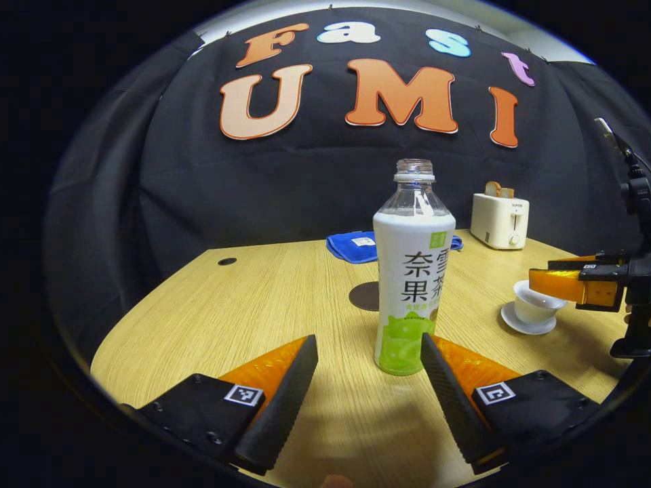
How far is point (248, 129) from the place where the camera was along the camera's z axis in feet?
1.811

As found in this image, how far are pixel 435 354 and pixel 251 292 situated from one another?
0.359 metres

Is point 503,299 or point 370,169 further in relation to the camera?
point 370,169

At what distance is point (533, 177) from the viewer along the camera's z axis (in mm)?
486

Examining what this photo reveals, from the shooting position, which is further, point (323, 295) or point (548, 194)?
point (548, 194)

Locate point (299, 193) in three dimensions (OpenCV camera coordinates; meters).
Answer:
(-0.082, -0.170, 0.632)

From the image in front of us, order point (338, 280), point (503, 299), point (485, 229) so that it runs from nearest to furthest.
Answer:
1. point (503, 299)
2. point (338, 280)
3. point (485, 229)

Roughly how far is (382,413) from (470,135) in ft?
2.546

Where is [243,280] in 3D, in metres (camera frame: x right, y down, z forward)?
(-0.182, 0.088, 0.444)

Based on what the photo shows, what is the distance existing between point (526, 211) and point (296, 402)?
28.66 inches

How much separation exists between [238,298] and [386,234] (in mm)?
333

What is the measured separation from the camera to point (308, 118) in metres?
0.542

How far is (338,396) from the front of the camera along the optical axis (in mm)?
159

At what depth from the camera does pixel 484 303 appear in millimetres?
263

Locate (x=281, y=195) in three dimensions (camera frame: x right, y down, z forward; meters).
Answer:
(-0.138, -0.164, 0.634)

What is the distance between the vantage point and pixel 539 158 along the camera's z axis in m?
0.435

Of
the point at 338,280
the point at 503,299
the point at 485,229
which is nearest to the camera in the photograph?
the point at 503,299

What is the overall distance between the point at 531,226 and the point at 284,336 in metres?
0.939

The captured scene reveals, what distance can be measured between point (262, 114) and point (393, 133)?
0.407 m

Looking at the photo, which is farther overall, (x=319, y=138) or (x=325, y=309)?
(x=319, y=138)

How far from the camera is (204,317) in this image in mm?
307

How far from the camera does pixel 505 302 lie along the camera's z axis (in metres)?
0.252

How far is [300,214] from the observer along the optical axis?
0.656 metres
